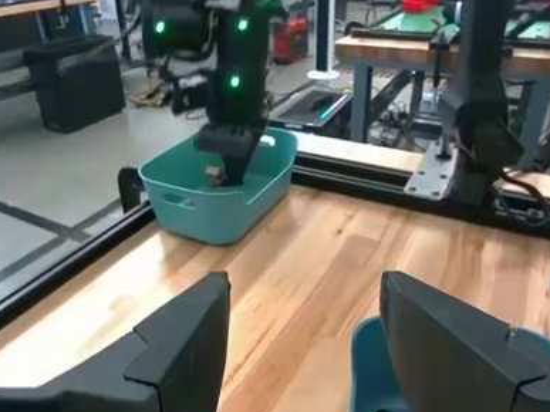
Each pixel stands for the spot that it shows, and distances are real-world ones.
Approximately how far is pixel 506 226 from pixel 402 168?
181mm

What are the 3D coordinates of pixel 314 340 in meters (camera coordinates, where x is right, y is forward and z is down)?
(0.036, 0.414, 0.121)

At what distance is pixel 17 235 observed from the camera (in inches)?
87.44

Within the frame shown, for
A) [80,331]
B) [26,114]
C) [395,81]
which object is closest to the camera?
[80,331]

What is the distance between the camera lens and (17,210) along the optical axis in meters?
2.414

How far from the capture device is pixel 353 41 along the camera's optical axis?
1.679m

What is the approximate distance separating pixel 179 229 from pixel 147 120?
10.758 ft

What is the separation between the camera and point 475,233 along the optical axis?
0.558 m

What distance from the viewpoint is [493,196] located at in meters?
0.579

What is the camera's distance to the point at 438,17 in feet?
6.301

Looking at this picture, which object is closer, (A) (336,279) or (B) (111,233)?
(A) (336,279)

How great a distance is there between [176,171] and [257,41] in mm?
219

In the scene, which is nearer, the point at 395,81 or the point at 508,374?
the point at 508,374

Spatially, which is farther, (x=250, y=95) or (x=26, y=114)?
(x=26, y=114)

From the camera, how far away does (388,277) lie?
4.13 inches

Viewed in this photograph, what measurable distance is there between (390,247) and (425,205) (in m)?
0.100

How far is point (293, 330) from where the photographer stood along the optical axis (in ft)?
1.395

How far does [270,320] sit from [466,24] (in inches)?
14.86

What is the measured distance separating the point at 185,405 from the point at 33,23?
12.930ft

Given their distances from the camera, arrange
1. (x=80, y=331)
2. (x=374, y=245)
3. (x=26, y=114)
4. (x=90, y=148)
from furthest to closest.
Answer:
1. (x=26, y=114)
2. (x=90, y=148)
3. (x=374, y=245)
4. (x=80, y=331)

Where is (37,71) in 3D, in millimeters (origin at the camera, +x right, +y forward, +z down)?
(-1669, 3216, -944)

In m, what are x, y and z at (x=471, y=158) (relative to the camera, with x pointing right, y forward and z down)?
(0.235, 0.554, -0.057)

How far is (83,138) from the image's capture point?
328.4 cm
